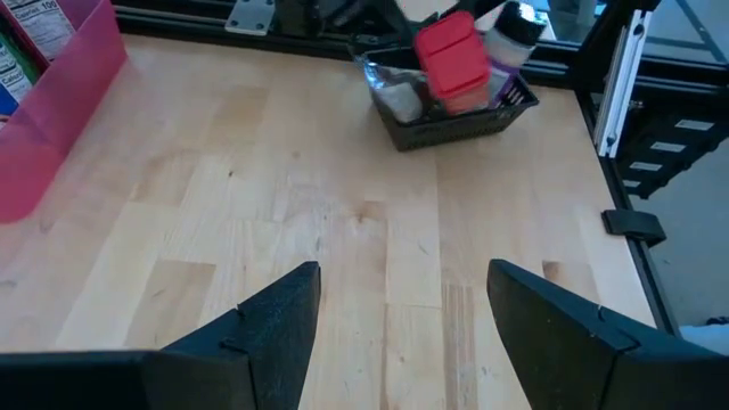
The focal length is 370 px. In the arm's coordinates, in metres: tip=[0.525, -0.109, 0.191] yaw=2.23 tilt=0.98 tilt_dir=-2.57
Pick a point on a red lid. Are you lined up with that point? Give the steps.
Red lid: pixel (452, 59)
Going straight down, the gripper lands at: (350, 389)
Error right in the picture ≈ 0.067 m
Error up in the picture ≈ 0.222 m
Picture right, in the arm's axes = (cos(yaw), sin(yaw)) = (cos(2.23), sin(2.23)) = (-0.612, 0.790)
Picture up, in the arm's axes = (-sin(yaw), cos(yaw)) = (-0.790, -0.612)
Move = error right * picture right + error up * picture up = 0.067 * (-0.612, 0.790) + 0.222 * (-0.790, -0.612) = (-0.216, -0.083) m
Goal = tip + move = (0.525, -0.109) + (-0.216, -0.083) = (0.309, -0.192) m
Distance to move = sqrt((-0.216)^2 + (-0.083)^2) = 0.231 m
Lined up (within 0.02 m)? 0.231 >= 0.02, so no
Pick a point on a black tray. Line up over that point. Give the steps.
Black tray: pixel (457, 120)
Going straight down, the gripper lands at: (350, 389)
Error right in the picture ≈ 0.092 m
Error up in the picture ≈ 0.227 m
Picture right, in the arm's axes = (cos(yaw), sin(yaw)) = (cos(2.23), sin(2.23)) = (-0.612, 0.790)
Picture up, in the arm's axes = (-sin(yaw), cos(yaw)) = (-0.790, -0.612)
Move = error right * picture right + error up * picture up = 0.092 * (-0.612, 0.790) + 0.227 * (-0.790, -0.612) = (-0.236, -0.066) m
Goal = tip + move = (0.525, -0.109) + (-0.236, -0.066) = (0.289, -0.175) m
Distance to move = sqrt((-0.236)^2 + (-0.066)^2) = 0.245 m
Already lined up (within 0.02 m)? 0.245 >= 0.02, so no
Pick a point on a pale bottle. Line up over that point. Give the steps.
Pale bottle: pixel (508, 33)
Going straight down, the gripper lands at: (350, 389)
Error right in the picture ≈ 0.121 m
Error up in the picture ≈ 0.262 m
Picture right, in the arm's axes = (cos(yaw), sin(yaw)) = (cos(2.23), sin(2.23)) = (-0.612, 0.790)
Picture up, in the arm's axes = (-sin(yaw), cos(yaw)) = (-0.790, -0.612)
Move = error right * picture right + error up * picture up = 0.121 * (-0.612, 0.790) + 0.262 * (-0.790, -0.612) = (-0.281, -0.065) m
Goal = tip + move = (0.525, -0.109) + (-0.281, -0.065) = (0.244, -0.174) m
Distance to move = sqrt((-0.281)^2 + (-0.065)^2) = 0.288 m
Already lined up (within 0.02 m)? 0.288 >= 0.02, so no
